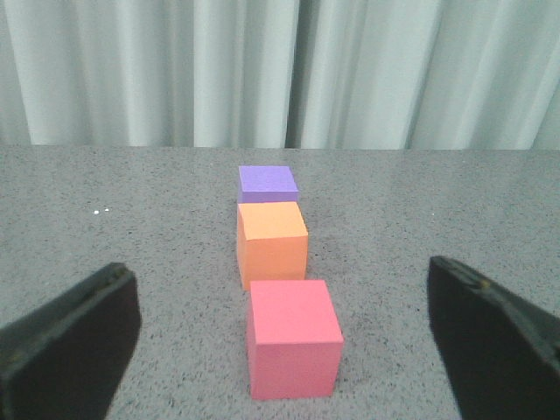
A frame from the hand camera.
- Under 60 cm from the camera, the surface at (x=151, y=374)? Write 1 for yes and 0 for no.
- 1
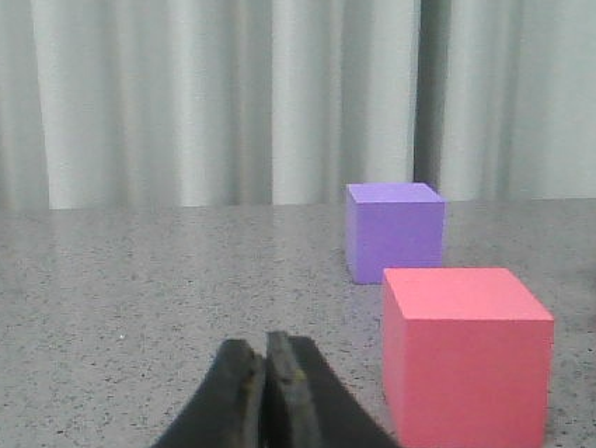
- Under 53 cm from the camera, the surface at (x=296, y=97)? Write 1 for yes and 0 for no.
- 0
